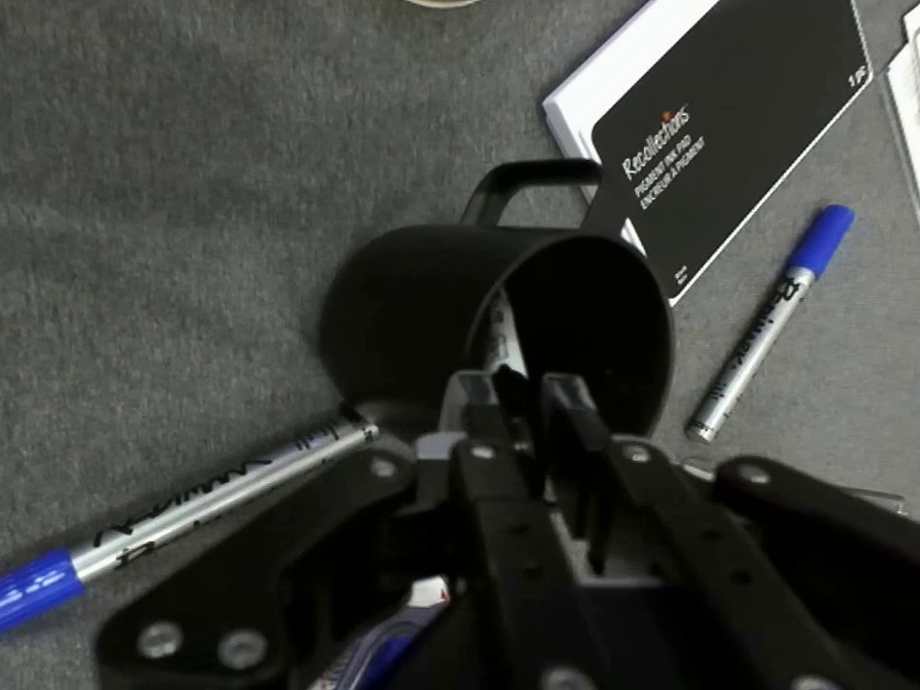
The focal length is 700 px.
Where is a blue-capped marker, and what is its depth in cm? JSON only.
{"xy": [807, 262], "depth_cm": 39.7}
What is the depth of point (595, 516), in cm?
13.0
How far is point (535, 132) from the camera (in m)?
0.302
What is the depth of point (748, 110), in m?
0.342
